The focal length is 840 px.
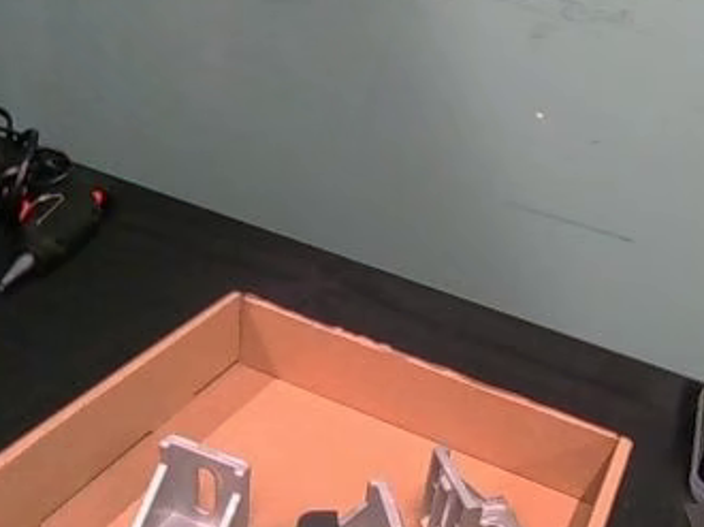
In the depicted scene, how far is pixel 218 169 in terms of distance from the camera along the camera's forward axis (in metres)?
0.927

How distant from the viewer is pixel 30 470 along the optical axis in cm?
32.0

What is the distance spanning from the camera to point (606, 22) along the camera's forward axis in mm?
664

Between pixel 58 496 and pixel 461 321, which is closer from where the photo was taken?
pixel 58 496

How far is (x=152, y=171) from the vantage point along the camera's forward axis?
97.7 cm

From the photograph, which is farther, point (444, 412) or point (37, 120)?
point (37, 120)

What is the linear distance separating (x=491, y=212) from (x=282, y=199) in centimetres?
23.5

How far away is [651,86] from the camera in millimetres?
666

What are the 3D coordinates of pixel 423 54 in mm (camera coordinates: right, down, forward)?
(66, -190, 756)

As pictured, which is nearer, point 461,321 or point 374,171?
point 461,321

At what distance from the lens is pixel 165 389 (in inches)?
15.13

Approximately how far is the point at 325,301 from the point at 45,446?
20.1 cm

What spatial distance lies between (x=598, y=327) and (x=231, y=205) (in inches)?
16.41

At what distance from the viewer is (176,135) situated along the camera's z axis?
36.93 inches

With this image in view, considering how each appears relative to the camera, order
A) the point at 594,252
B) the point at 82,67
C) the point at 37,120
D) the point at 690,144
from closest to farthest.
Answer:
the point at 690,144, the point at 594,252, the point at 82,67, the point at 37,120

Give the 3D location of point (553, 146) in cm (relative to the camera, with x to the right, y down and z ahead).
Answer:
(17.9, -10.4, 72.8)

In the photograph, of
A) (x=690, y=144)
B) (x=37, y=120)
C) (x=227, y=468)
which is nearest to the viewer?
(x=227, y=468)

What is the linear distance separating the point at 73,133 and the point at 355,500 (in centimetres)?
77.3

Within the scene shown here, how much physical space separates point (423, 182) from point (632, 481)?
46.3 cm

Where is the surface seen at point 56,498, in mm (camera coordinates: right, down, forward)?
(-112, 90, 336)

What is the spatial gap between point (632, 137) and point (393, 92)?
0.743 feet

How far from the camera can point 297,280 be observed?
0.510 m

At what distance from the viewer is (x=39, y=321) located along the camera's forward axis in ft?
1.482
